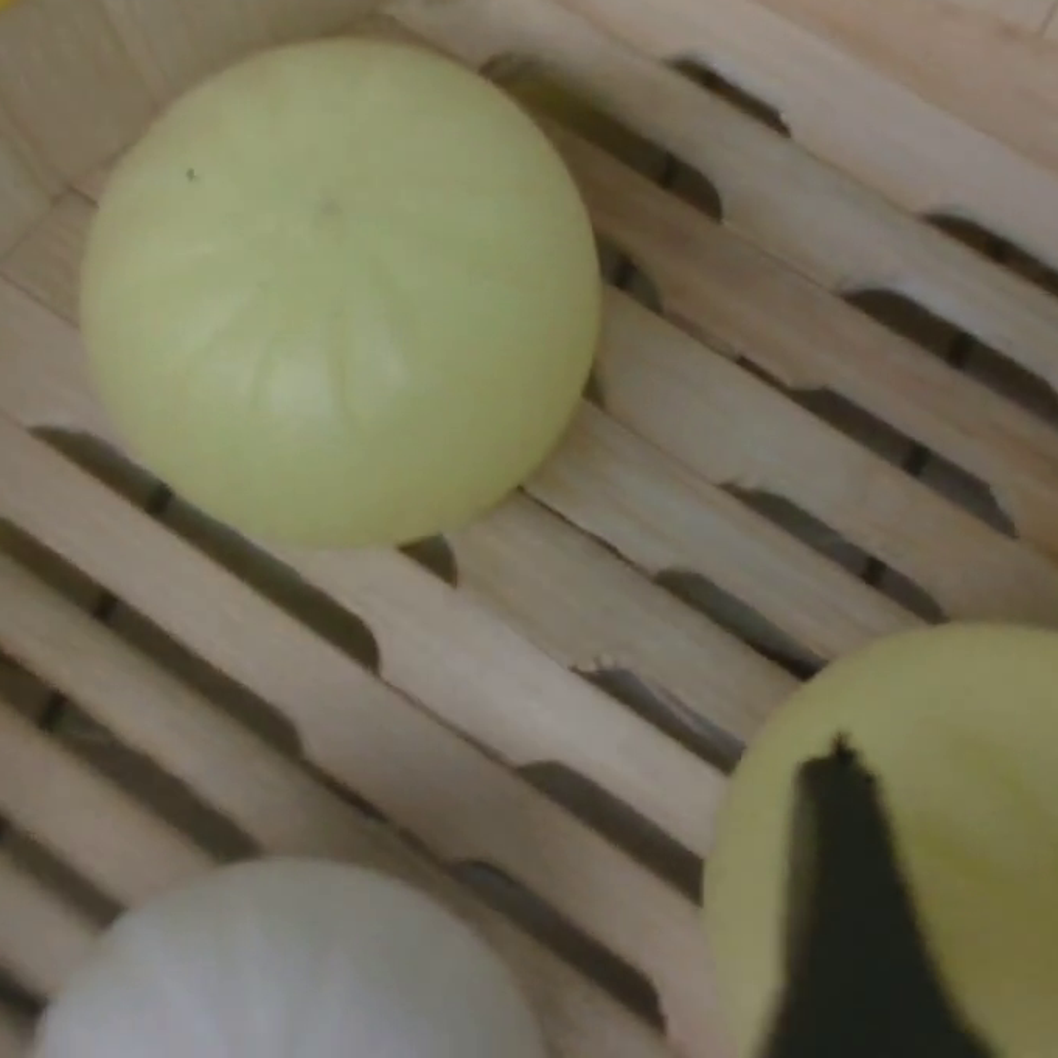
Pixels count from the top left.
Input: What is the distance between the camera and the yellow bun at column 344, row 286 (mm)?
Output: Approximately 150 mm.
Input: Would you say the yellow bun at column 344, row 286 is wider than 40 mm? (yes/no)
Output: yes
